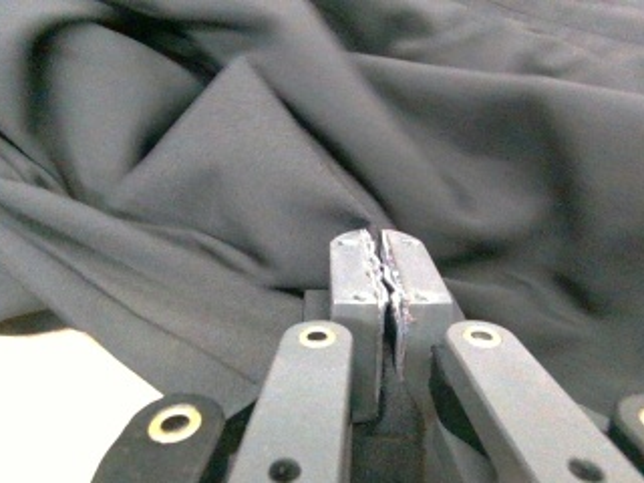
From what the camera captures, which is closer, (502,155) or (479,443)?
(479,443)

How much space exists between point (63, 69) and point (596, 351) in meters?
0.204

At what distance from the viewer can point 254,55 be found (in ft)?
0.508

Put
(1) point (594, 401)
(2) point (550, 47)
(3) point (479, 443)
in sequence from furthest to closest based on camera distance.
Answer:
(2) point (550, 47) → (1) point (594, 401) → (3) point (479, 443)

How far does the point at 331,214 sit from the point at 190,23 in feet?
0.295

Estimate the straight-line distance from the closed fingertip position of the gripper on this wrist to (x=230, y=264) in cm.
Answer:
5.6

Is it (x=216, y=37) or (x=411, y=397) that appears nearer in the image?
(x=411, y=397)

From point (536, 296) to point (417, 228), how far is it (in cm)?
4.6

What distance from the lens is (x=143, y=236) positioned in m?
0.147

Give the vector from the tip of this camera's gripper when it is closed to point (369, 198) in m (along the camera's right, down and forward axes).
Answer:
(0.004, -0.021, 0.040)

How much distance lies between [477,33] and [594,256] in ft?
0.373

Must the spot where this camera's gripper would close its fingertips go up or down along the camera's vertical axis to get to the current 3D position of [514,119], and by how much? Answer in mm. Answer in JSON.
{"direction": "up", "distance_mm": 48}

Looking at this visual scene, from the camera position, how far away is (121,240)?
14.5 centimetres

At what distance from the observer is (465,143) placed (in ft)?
0.525

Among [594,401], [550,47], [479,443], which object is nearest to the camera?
[479,443]

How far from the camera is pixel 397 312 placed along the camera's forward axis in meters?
0.081

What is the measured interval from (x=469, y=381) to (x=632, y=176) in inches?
4.19

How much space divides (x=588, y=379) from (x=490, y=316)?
0.032m

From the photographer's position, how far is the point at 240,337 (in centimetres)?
13.5

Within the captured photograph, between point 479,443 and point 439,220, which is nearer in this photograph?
point 479,443

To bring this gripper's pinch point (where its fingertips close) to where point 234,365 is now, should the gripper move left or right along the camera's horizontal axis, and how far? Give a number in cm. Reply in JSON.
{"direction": "left", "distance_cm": 3.8}

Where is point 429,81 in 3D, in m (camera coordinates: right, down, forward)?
(0.040, -0.059, 0.159)

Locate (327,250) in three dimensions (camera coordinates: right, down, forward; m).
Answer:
(0.002, 0.003, 0.132)

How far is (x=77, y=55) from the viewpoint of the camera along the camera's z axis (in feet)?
0.523

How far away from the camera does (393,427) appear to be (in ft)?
0.257

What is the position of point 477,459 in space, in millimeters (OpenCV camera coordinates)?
(22, 31, 61)

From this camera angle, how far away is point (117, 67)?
16.2cm
